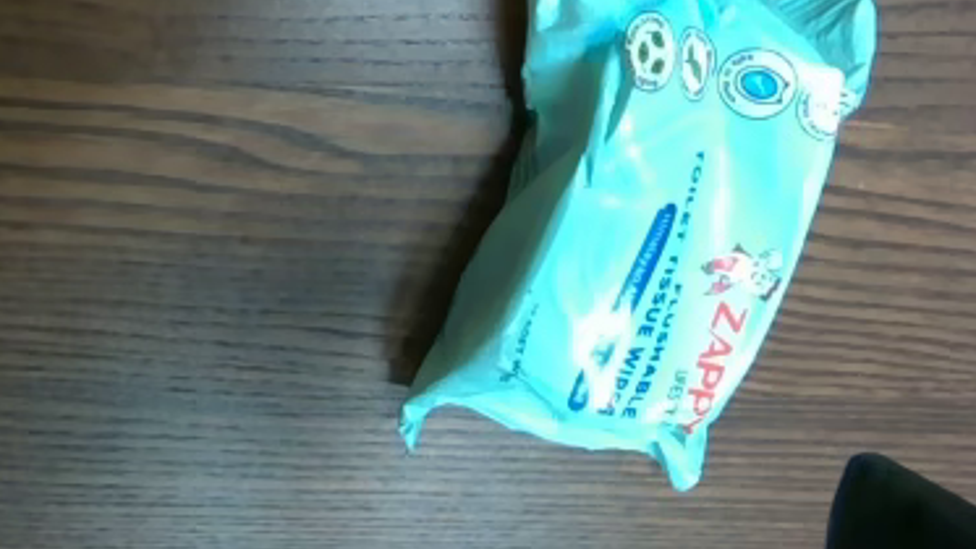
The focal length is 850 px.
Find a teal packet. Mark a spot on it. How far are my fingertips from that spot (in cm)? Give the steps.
Where the fingertips would meet: at (359, 501), depth ≈ 9.5 cm
Teal packet: at (697, 79), depth ≈ 15.9 cm
Ahead = object depth − fingertip depth = 15.9 − 9.5 = 6.4 cm
Right of the fingertips ≈ 6.3 cm
Down from the fingertips ≈ -5.7 cm
Straight-line distance = √(ahead² + right² + down²) = √(6.4² + 6.3² + (-5.7)²) = 10.6 cm
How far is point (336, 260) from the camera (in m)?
0.199
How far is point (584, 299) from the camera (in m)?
0.174
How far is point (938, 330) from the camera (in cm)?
22.2
